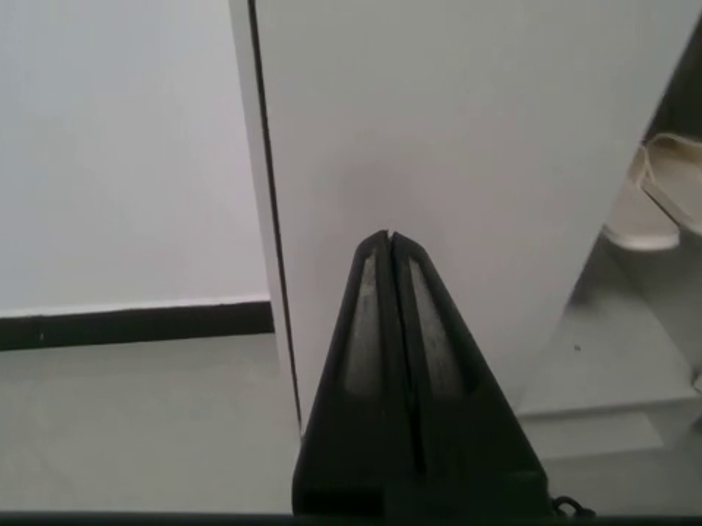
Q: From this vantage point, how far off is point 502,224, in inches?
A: 12.9 in.
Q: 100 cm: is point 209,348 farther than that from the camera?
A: No.
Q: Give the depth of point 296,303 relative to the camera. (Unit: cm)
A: 34.8 cm.
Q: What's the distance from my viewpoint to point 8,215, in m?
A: 0.596 m.
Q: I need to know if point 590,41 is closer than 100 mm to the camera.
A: No.
